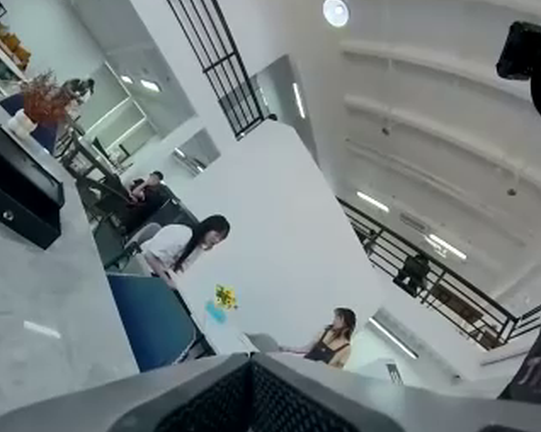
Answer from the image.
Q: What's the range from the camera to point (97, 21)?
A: I'd estimate 3.471 meters.
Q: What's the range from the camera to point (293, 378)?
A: I'd estimate 0.082 meters.
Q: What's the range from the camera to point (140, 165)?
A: I'd estimate 3.779 meters.
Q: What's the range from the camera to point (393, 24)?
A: I'd estimate 3.657 meters.
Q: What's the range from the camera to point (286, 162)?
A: I'd estimate 3.901 meters.
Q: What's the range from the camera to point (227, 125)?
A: I'd estimate 4.605 meters.
